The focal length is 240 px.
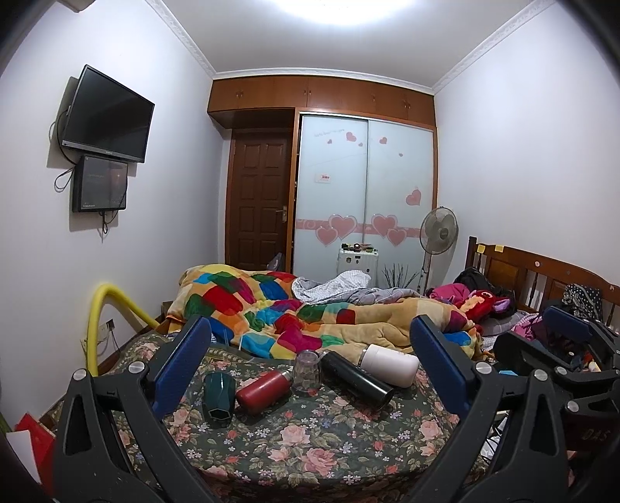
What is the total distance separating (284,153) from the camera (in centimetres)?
287.7

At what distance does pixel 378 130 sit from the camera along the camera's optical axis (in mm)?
2234

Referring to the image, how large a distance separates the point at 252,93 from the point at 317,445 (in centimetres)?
283.9

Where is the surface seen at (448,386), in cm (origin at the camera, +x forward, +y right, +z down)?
(6.9, 5.3, 5.3)

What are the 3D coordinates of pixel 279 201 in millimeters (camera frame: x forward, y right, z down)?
(2971, -398, -617)

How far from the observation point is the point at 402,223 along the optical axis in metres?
2.378

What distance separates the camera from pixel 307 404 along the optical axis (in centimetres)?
43.6

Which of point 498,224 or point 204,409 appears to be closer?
point 204,409

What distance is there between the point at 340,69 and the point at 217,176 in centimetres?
198.4

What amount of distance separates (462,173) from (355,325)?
177.0cm

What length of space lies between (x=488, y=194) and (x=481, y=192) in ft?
0.350

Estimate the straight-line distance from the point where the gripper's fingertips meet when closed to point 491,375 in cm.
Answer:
9.8

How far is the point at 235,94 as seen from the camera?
2152 mm

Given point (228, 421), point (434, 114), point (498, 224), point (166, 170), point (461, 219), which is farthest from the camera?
point (434, 114)

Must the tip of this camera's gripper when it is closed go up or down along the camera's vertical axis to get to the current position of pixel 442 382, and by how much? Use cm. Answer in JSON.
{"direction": "down", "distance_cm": 1.9}

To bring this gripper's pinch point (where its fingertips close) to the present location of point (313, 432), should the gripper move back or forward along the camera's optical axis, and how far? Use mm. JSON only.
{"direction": "forward", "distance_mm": 228}

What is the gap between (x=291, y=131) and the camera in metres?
2.826

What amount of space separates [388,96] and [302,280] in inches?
87.58

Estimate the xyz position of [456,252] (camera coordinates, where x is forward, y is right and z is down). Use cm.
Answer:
(191.8, 135.1, 2.3)

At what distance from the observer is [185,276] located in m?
1.244

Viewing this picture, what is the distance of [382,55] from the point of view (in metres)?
1.648

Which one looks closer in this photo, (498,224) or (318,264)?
(498,224)

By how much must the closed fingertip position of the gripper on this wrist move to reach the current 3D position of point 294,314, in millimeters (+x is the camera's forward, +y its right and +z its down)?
(887, -71, 249)

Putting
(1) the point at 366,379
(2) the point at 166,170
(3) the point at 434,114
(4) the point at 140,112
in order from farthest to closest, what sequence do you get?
(3) the point at 434,114 → (2) the point at 166,170 → (4) the point at 140,112 → (1) the point at 366,379

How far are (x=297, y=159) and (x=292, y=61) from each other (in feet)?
3.680

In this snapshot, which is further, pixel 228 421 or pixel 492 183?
pixel 492 183

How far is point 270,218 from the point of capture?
300.6cm
